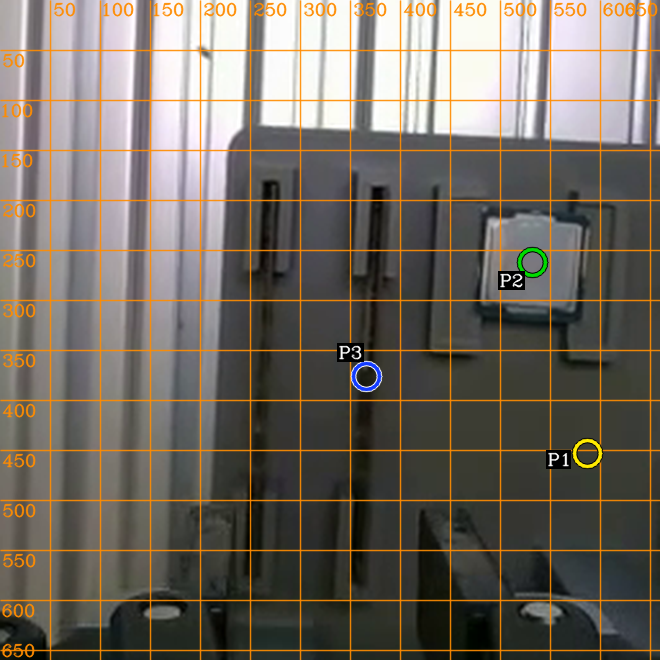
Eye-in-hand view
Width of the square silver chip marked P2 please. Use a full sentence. The physical width of the square silver chip marked P2 comes out to 3.6 cm.
